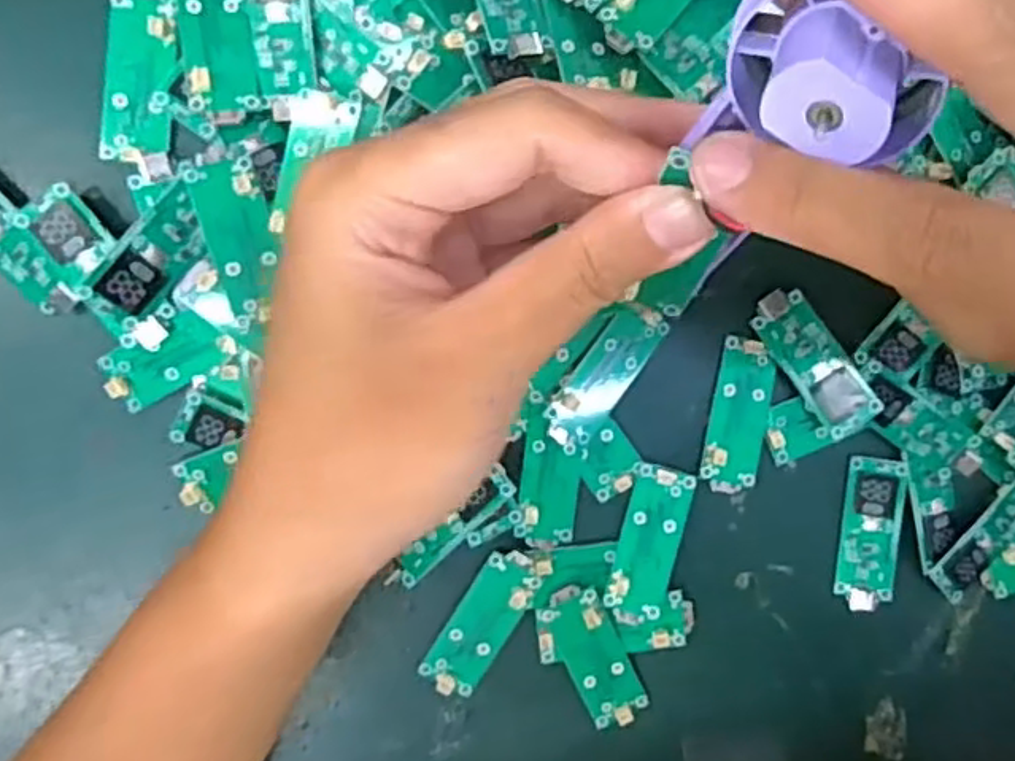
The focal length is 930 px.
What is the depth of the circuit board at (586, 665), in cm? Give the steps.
Opposite edges: (553, 593), (622, 728)
True size ≈ 5.0 cm
Apparent size = √((622 − 553)² + (728 − 593)²) = 152 px
Depth = focal length × true size / apparent size = 930 × 5.0 / 152 = 30.6 cm
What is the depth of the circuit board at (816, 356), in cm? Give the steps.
Opposite edges: (766, 295), (861, 430)
True size ≈ 5.4 cm
Apparent size = √((861 − 766)² + (430 − 295)²) = 165 px
Depth = focal length × true size / apparent size = 930 × 5.4 / 165 = 30.4 cm
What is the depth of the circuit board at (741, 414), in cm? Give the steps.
Opposite edges: (753, 339), (724, 493)
True size ≈ 5.2 cm
Apparent size = √((753 − 724)² + (493 − 339)²) = 157 px
Depth = focal length × true size / apparent size = 930 × 5.2 / 157 = 30.8 cm
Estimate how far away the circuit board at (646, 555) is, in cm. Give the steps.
Opposite edges: (666, 468), (630, 625)
True size ≈ 5.3 cm
Apparent size = √((666 − 630)² + (625 − 468)²) = 161 px
Depth = focal length × true size / apparent size = 930 × 5.3 / 161 = 30.6 cm
